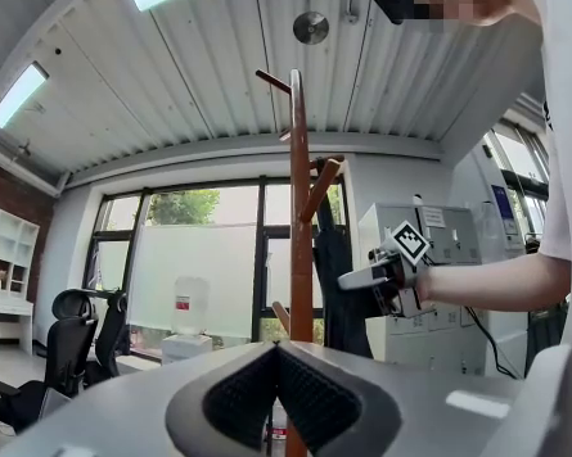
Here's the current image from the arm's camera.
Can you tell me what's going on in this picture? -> In a bright room with large windows, a person's arm reaches in with a handheld device near a coat stand, with lockers and office chairs around.
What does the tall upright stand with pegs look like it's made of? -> Reddish-brown wood
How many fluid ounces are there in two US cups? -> 16 fluid ounces
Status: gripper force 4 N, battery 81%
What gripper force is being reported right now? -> The gripper force is 4 N.
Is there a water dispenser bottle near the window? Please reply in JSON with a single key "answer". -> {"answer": "yes"}
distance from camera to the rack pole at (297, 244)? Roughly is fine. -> 1 ft.
